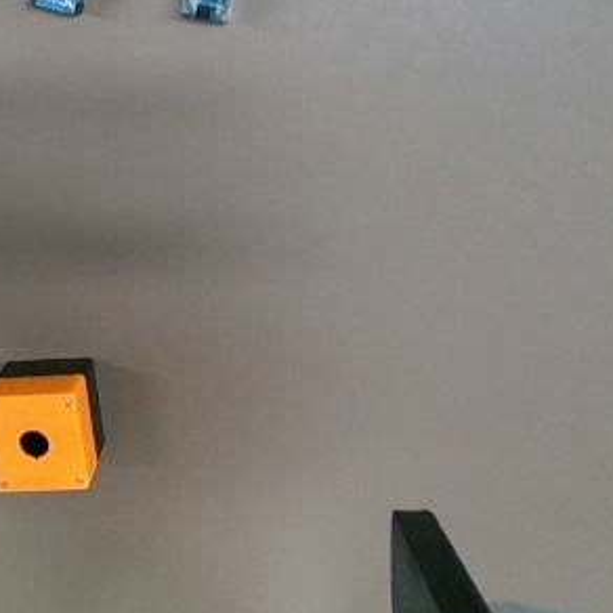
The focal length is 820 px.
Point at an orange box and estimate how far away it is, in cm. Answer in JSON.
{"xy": [40, 408], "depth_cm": 57.9}
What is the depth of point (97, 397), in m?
0.642
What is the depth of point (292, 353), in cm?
62.0
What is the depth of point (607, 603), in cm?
65.8
